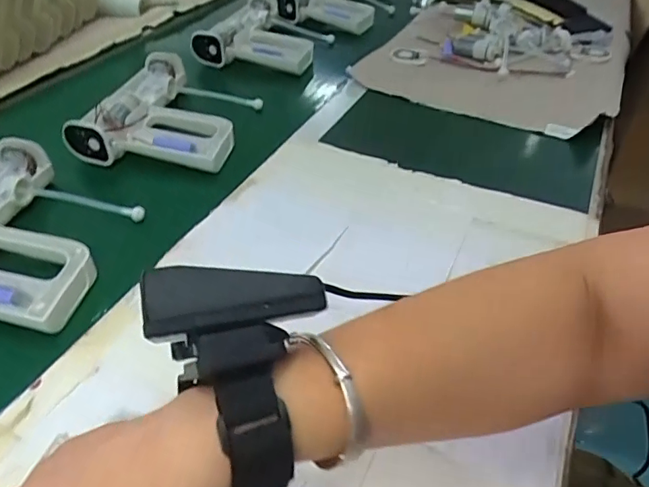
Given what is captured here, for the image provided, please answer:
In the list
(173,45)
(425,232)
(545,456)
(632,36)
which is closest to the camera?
(545,456)

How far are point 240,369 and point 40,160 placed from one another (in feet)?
1.49

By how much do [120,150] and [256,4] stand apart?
1.405ft

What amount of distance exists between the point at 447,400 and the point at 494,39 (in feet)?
2.26

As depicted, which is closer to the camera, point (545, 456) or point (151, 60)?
point (545, 456)

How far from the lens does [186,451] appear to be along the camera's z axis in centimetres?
17.8

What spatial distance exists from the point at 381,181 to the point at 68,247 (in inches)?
12.31

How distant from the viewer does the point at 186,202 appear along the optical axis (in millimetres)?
619

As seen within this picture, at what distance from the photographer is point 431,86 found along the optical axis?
0.81 m

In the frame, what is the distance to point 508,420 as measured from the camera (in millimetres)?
239

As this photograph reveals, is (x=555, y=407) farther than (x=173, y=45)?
No

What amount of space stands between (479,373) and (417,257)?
0.860ft

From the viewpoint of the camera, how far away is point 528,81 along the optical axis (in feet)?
2.40

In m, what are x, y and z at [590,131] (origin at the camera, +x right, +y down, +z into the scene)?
(0.316, -0.133, 0.589)

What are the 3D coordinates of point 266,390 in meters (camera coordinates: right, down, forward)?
(-0.022, 0.055, 0.187)

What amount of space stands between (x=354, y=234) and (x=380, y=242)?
2.8 cm

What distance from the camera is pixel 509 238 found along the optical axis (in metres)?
0.47

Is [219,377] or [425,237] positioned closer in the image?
[219,377]

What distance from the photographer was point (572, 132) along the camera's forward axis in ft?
1.94

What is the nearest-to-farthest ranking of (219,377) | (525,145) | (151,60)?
(219,377) < (525,145) < (151,60)

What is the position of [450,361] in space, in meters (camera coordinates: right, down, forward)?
(0.059, 0.056, 0.235)

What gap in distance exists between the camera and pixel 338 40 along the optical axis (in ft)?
2.81

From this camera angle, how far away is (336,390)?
19.7 cm
